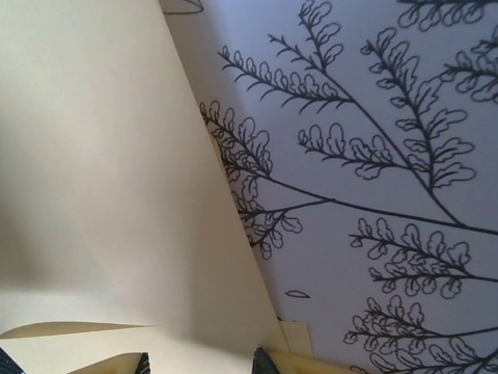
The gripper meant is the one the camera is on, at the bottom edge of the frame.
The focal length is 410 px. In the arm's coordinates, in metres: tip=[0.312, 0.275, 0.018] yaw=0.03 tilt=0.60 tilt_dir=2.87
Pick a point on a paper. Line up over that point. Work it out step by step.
Paper: at (48, 70)
Where the gripper would land: (218, 358)
Offset right in the picture ≈ -0.048 m
Offset up in the picture ≈ 0.068 m
Picture right, in the arm's axes = (cos(yaw), sin(yaw)) = (cos(0.03), sin(0.03)) = (1.000, 0.030)
Picture up, in the arm's axes = (-sin(yaw), cos(yaw)) = (-0.030, 1.000)
Move = offset right × picture right + offset up × picture up = -0.048 × (1.000, 0.030) + 0.068 × (-0.030, 1.000) = (-0.050, 0.067) m
Goal = tip + move = (0.312, 0.275) + (-0.050, 0.067) = (0.262, 0.342) m
Distance to move = √((-0.050)² + 0.067²) = 0.084 m
Lined up already (within 0.02 m)? 0.084 ≥ 0.02, so no
